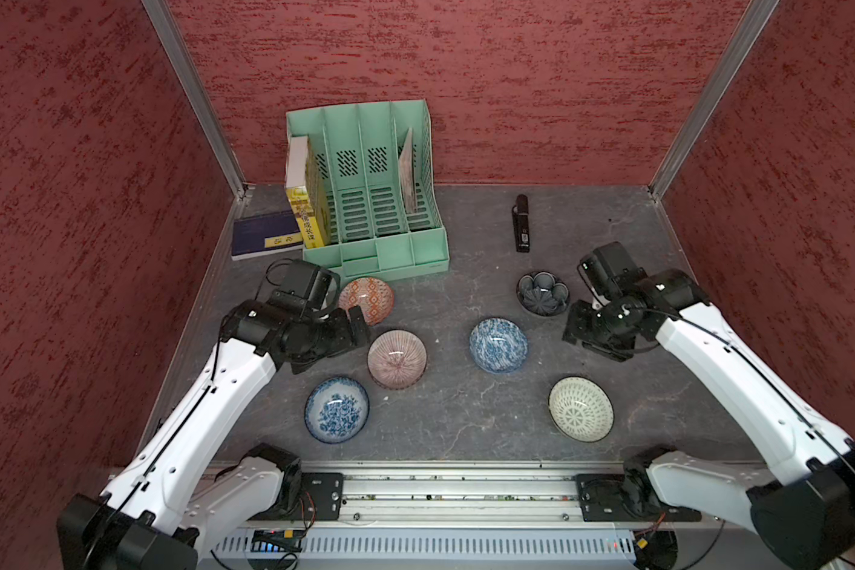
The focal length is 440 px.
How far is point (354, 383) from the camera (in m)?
0.831
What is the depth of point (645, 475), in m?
0.649
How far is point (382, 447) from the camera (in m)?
0.810
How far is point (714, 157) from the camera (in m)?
1.042
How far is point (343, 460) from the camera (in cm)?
79.8
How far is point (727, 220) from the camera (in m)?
0.993
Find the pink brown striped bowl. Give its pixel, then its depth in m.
(397, 357), 0.889 m
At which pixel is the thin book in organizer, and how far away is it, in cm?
(407, 178), 107.1 cm
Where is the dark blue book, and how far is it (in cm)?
(276, 232), 109.8 cm
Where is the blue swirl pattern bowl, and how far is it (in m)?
(497, 345), 0.924 m
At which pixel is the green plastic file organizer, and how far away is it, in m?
(379, 184), 1.213 m
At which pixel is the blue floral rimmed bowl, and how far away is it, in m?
(337, 408), 0.840 m
